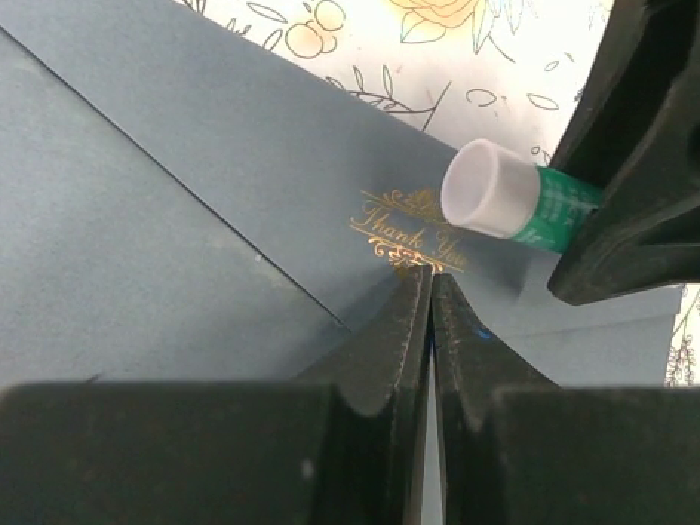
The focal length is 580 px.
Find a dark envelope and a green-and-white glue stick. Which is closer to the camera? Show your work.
Dark envelope: pixel (321, 181), depth ~ 14.2 cm
Green-and-white glue stick: pixel (496, 193), depth ~ 12.0 cm
Depths: 12.0 < 14.2
Closer to the camera: green-and-white glue stick
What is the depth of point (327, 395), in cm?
3.4
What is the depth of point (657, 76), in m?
0.108
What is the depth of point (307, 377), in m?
0.082
